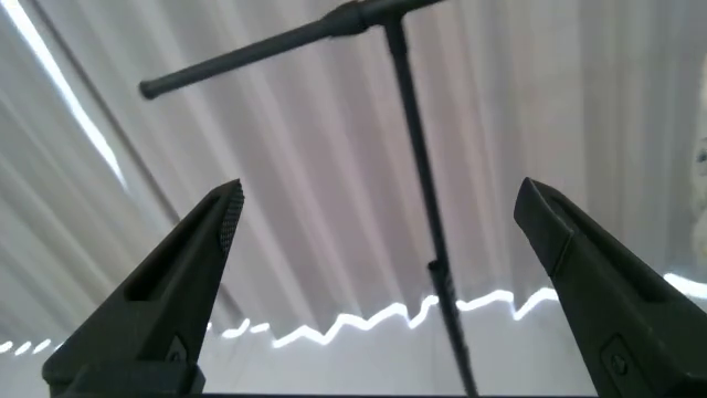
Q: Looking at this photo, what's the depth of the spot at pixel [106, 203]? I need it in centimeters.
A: 133.0 cm
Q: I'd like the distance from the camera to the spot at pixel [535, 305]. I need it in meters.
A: 1.278 m
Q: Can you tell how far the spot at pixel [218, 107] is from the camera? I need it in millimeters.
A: 1078 mm
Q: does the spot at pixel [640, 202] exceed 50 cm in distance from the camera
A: Yes
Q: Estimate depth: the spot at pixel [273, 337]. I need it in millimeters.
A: 1519 mm
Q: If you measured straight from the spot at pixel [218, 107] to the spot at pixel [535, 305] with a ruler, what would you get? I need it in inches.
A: 49.6 in
